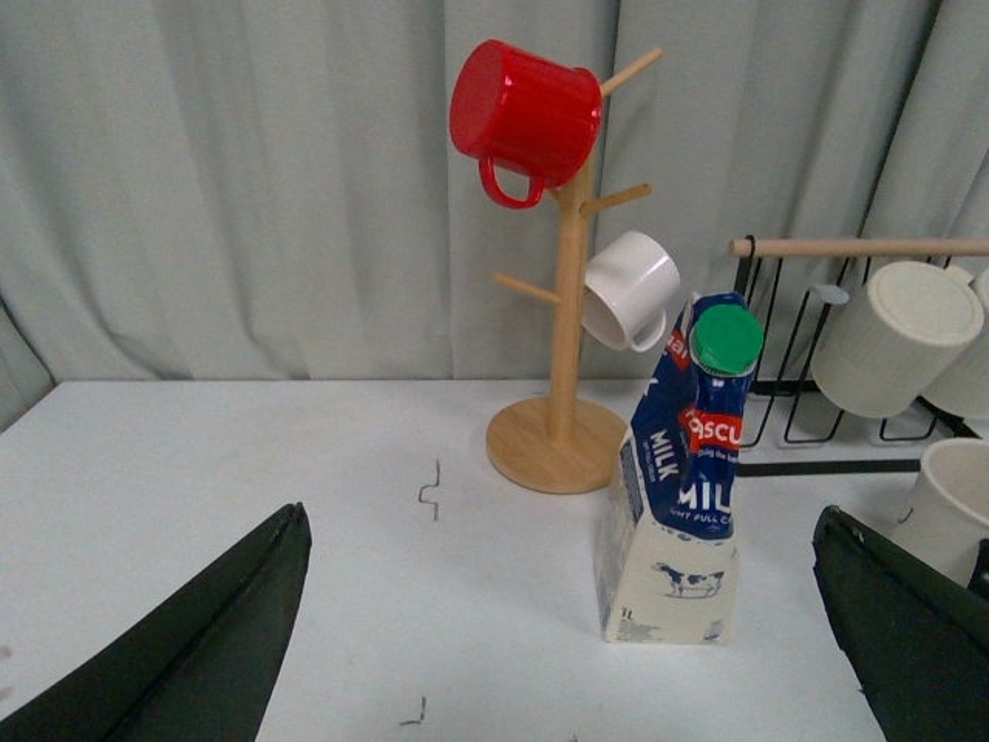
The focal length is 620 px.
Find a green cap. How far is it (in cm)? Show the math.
Location: (727, 339)
Edge pixels: (691, 340), (762, 340)
Size in pixels = 762 - 691 = 71 px
True size: about 3.0 cm
Distance = focal length * true size / size in pixels = 620 * 3.0 / 71 = 26.2 cm
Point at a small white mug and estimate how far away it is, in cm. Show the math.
Location: (915, 317)
Edge pixels: (854, 297), (935, 376)
Size in pixels = sqrt((935 - 854)^2 + (376 - 297)^2) = 113 px
True size: about 7.6 cm
Distance = focal length * true size / size in pixels = 620 * 7.6 / 113 = 41.7 cm
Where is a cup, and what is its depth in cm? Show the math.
Location: (634, 277)
Edge pixels: (610, 346), (646, 235)
Size in pixels = sqrt((646 - 610)^2 + (346 - 235)^2) = 117 px
True size: about 8.9 cm
Distance = focal length * true size / size in pixels = 620 * 8.9 / 117 = 47.2 cm
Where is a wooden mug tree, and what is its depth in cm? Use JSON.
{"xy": [553, 444], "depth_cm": 51.2}
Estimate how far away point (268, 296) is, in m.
0.552
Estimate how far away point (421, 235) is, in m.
0.515
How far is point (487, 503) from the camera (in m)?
0.472
